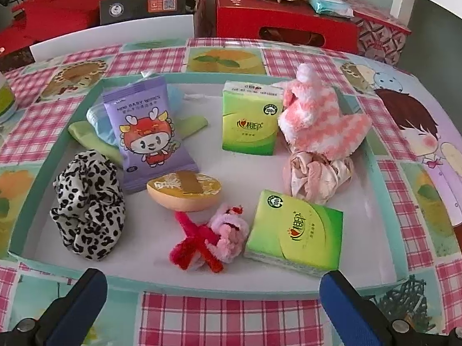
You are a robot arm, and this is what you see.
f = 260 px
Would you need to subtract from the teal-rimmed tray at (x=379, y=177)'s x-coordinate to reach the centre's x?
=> yes
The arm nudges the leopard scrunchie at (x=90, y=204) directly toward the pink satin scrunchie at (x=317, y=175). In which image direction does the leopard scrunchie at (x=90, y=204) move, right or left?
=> right
